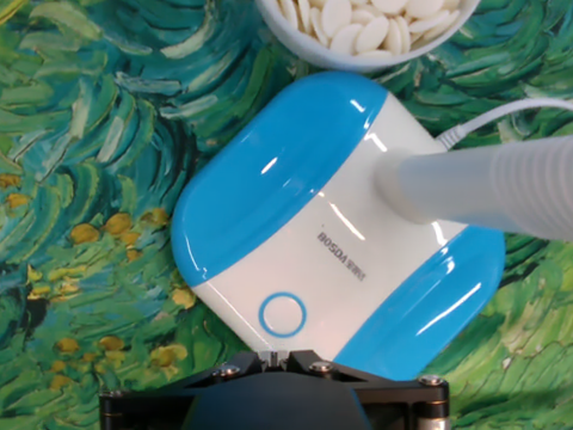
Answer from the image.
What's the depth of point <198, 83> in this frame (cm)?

The depth is 31.3 centimeters.

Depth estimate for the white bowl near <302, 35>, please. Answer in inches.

The camera is 10.8 inches from the white bowl near <302, 35>.

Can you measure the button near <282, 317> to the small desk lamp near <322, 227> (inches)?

Around 2.2 inches.

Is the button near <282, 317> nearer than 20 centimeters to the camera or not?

No

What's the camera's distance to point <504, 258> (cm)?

About 32.4 centimeters.

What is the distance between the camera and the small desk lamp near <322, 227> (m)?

I'd estimate 0.301 meters.

